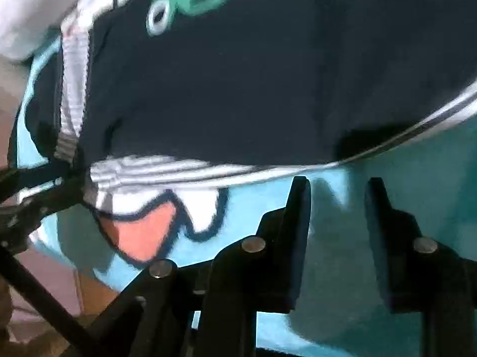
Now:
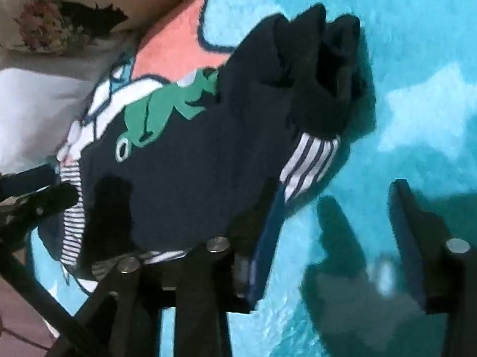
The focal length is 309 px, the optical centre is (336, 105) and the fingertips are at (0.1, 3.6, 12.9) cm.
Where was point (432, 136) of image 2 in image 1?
out of view
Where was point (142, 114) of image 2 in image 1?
out of view
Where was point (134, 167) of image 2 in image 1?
[174, 41]
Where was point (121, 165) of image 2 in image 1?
[153, 37]
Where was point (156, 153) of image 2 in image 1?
[215, 25]
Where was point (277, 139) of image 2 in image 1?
[466, 36]
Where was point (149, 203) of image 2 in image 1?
[192, 93]
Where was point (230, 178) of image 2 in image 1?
[356, 79]
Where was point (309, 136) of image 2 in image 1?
out of view
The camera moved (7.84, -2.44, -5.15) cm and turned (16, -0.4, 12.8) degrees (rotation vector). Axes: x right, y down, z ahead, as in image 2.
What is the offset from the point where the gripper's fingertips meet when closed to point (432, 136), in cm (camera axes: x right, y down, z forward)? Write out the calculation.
Same point in image 1: out of view, so can't triangulate
Depth by eye: about 16.0 cm
Right of the camera: about 5.2 cm
Down from the camera: about 1.7 cm
From the fingertips = (right, down, depth) - fingertips = (5.2, 1.7, 16.0) - (0.1, 3.6, 12.9) = (5.1, -1.9, 3.1) cm
Between the fingers? no
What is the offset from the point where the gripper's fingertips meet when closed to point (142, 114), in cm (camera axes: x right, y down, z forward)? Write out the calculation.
Same point in image 1: out of view, so can't triangulate
Depth by eye: about 25.3 cm
Right of the camera: about -18.5 cm
Down from the camera: about 0.9 cm
From the fingertips = (right, down, depth) - fingertips = (-18.5, 0.9, 25.3) - (0.1, 3.6, 12.9) = (-18.6, -2.7, 12.4) cm
Between the fingers? no
